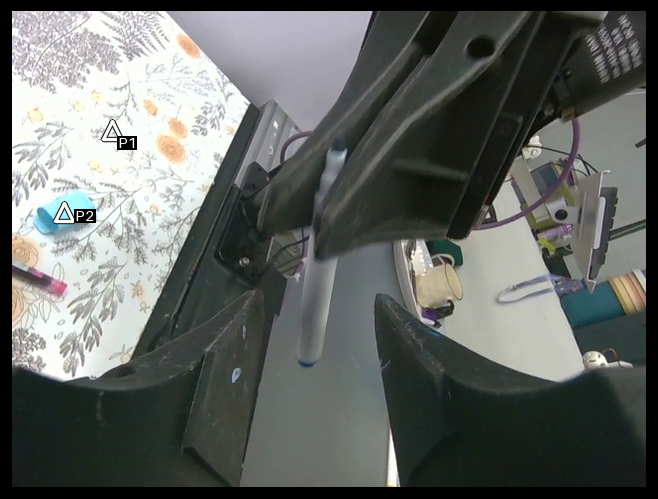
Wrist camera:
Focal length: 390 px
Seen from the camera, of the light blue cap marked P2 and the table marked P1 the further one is the table.
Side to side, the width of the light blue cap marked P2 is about 25 millimetres.
